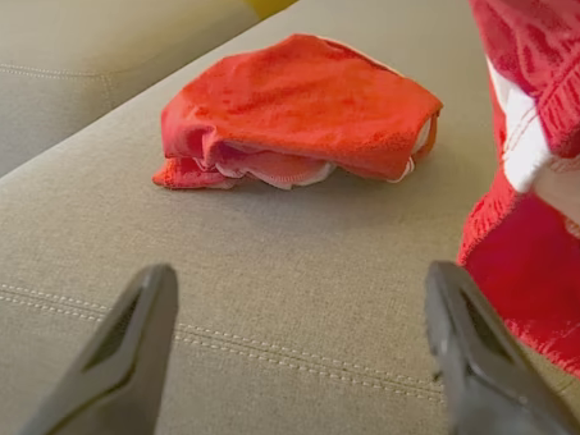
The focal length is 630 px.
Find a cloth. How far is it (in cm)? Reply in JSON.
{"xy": [300, 109], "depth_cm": 44.6}
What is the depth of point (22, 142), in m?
0.92
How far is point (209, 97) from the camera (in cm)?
44.2
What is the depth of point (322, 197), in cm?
48.5
